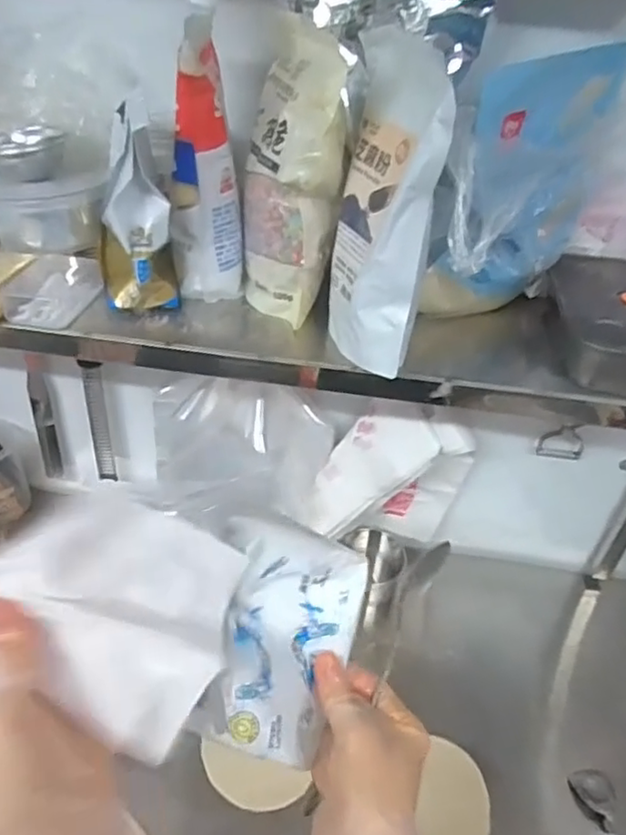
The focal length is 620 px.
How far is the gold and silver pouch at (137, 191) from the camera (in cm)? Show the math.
Opposite edges: (125, 98), (144, 311)
True span ≈ 18.2 cm
Span in the image = √((144 − 125)² + (311 − 98)²) = 214 px
Depth = focal length × true span / span in the image = 620 × 18.2 / 214 = 52.7 cm
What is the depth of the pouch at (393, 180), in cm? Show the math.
Opposite edges: (413, 33), (366, 372)
True span ≈ 27.4 cm
Span in the image = √((413 − 366)² + (372 − 33)²) = 342 px
Depth = focal length × true span / span in the image = 620 × 27.4 / 342 = 49.7 cm
